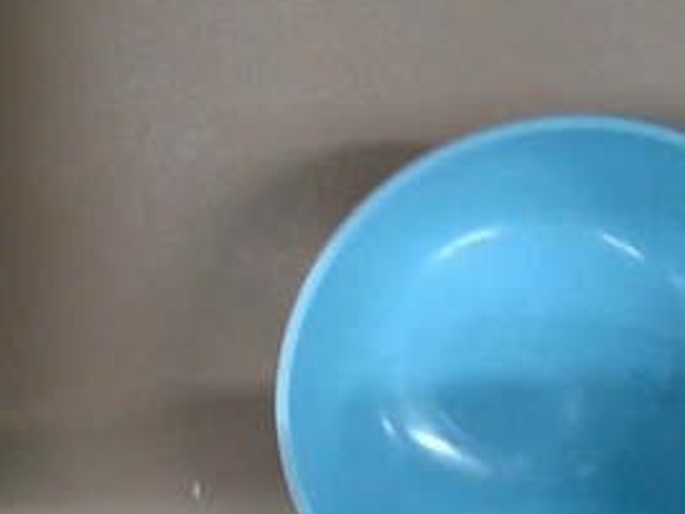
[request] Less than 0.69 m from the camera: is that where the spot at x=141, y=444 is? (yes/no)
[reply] yes
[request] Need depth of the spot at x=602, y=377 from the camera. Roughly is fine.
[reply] 0.27 m
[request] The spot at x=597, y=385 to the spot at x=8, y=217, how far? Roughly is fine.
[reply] 0.17 m
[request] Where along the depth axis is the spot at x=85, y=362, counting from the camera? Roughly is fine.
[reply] 0.28 m
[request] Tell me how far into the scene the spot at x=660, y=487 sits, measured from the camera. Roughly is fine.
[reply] 0.27 m
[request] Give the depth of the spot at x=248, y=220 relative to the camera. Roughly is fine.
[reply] 0.28 m
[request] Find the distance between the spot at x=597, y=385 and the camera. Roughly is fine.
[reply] 0.27 m
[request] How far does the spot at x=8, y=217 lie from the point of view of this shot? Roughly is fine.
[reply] 0.28 m
